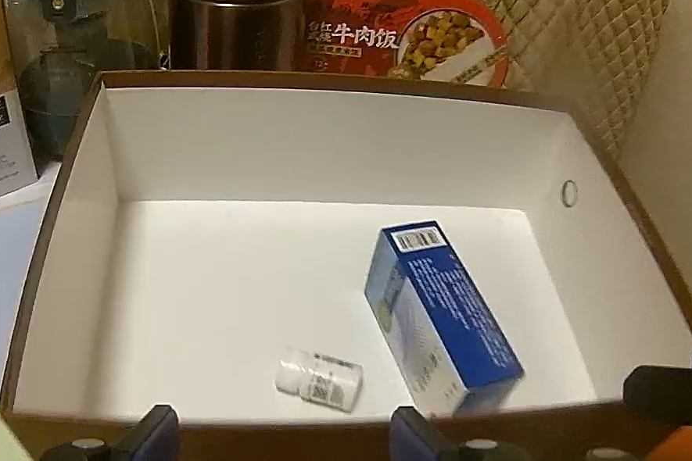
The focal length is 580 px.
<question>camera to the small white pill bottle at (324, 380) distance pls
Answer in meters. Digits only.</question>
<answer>0.326</answer>
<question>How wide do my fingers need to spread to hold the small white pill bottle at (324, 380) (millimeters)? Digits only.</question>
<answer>29</answer>
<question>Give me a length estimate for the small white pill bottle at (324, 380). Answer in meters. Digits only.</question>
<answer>0.049</answer>
